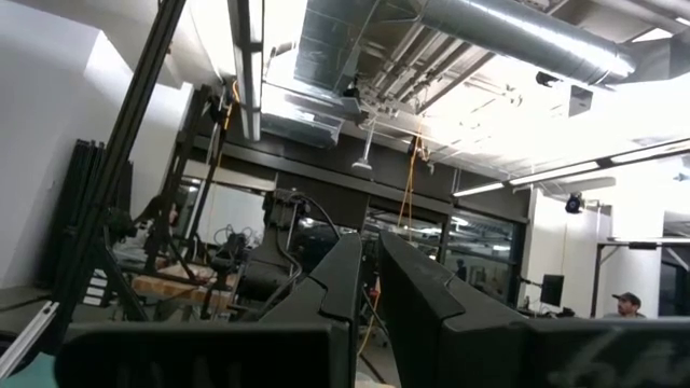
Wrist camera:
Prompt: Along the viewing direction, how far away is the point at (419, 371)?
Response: About 2.8 in

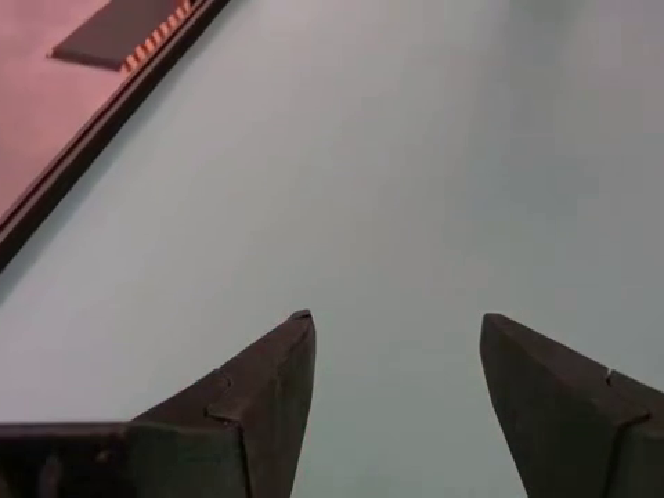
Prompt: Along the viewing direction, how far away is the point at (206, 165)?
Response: About 15.6 in

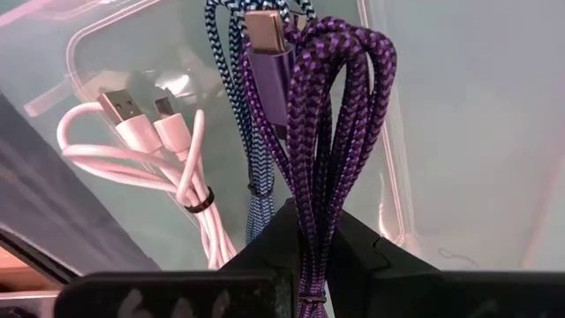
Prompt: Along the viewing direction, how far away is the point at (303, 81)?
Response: About 2.4 in

